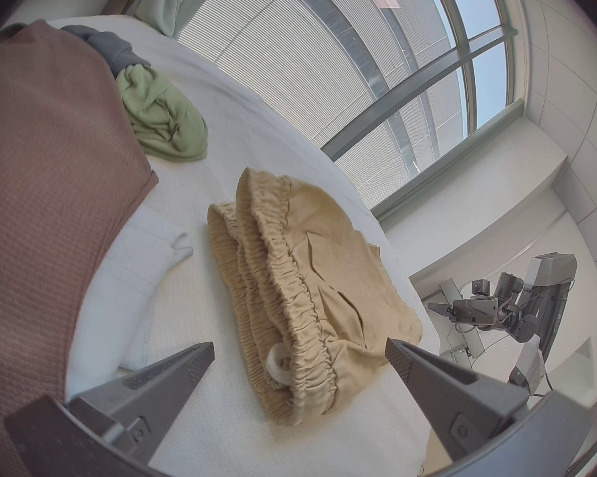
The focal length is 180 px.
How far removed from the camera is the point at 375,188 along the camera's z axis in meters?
1.89

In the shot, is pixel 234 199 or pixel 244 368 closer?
pixel 244 368

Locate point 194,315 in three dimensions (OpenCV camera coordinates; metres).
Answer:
(-0.060, 0.044, 0.092)

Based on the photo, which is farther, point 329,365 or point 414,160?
point 414,160

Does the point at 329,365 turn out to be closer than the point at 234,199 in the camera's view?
Yes

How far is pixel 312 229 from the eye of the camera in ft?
0.59

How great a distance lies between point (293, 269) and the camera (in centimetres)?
10.3

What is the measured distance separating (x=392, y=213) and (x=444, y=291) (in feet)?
3.78

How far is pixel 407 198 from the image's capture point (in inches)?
74.62

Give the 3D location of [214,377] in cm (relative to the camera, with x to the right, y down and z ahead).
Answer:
(-4.6, 7.4, 7.8)

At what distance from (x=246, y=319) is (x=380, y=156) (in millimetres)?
1862

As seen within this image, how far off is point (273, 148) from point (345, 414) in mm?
444

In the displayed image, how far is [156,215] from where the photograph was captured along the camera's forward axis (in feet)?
0.32

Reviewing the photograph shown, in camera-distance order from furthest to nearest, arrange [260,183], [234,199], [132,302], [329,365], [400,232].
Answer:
[400,232] → [234,199] → [260,183] → [329,365] → [132,302]

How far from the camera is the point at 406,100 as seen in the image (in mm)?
1093

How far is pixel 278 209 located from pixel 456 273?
9.271 feet

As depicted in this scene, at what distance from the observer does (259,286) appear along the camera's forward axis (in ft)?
0.31

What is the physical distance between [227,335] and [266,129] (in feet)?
1.60

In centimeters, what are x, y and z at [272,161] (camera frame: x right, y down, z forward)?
(-4.7, -14.1, 32.2)

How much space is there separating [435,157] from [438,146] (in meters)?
0.15

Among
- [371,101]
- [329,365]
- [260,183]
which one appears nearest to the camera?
[329,365]

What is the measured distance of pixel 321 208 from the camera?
0.18 m

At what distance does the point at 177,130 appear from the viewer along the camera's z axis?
0.449 feet
